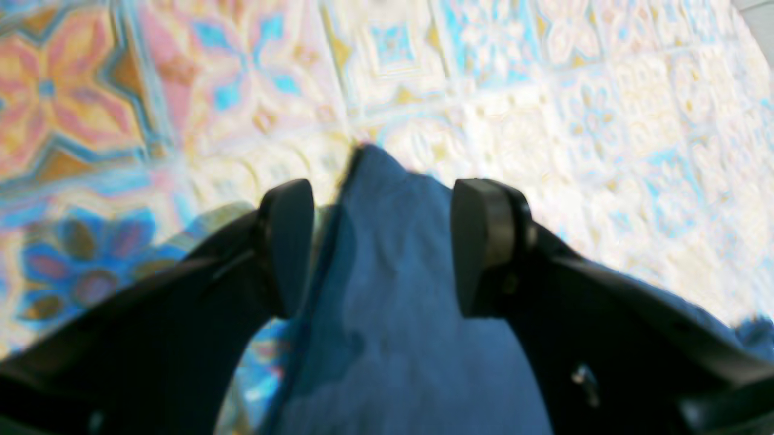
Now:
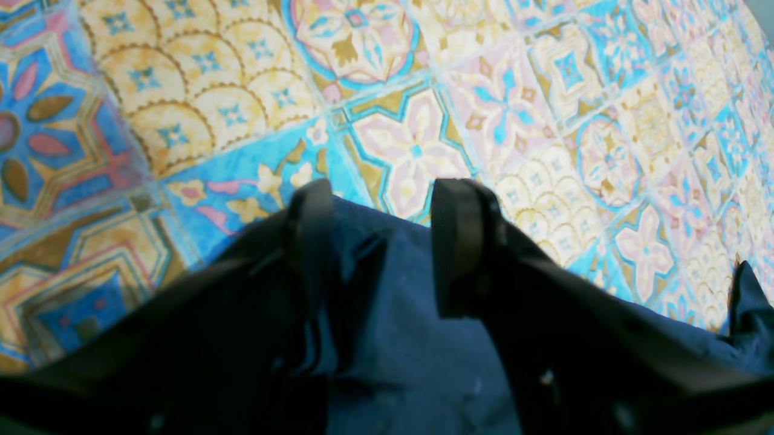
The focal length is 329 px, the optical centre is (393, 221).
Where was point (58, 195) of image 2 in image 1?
hidden
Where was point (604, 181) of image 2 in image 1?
hidden
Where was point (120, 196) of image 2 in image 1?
hidden
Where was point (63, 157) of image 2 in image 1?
hidden
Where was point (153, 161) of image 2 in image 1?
hidden
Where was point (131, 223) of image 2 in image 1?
hidden
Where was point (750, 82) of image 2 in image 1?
out of view
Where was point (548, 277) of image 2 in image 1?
on the gripper
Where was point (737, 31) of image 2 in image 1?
out of view
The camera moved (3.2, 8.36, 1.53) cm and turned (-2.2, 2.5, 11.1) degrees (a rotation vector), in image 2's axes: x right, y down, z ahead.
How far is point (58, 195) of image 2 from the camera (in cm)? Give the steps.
In image 1: hidden, so can't triangulate
Depth by eye: about 13.4 cm
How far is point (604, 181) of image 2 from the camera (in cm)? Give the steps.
In image 1: hidden, so can't triangulate
Depth by eye: about 28.4 cm
